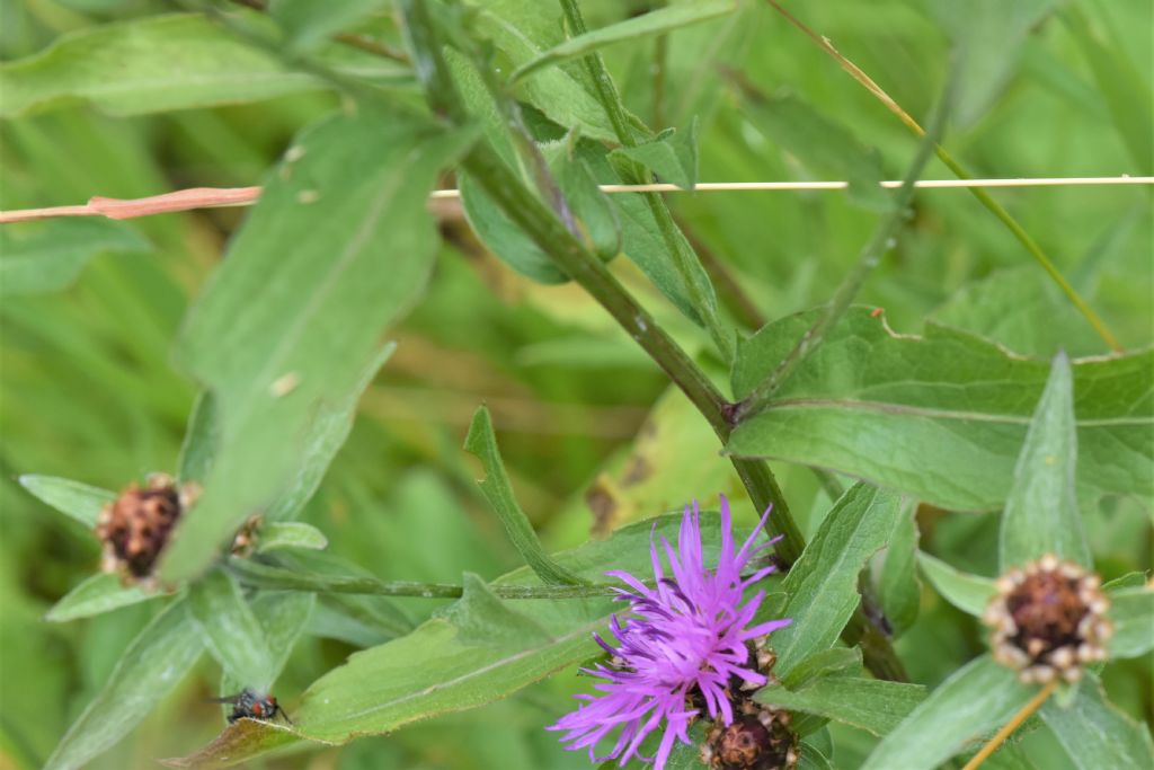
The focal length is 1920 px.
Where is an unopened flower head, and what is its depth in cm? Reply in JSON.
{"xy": [1048, 620], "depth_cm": 18.4}
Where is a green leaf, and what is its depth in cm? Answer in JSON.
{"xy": [305, 313], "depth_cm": 17.2}
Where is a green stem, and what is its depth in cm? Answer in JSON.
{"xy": [397, 589], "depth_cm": 21.9}
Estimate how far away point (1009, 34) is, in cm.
16.6
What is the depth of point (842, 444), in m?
0.206
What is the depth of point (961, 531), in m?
0.328
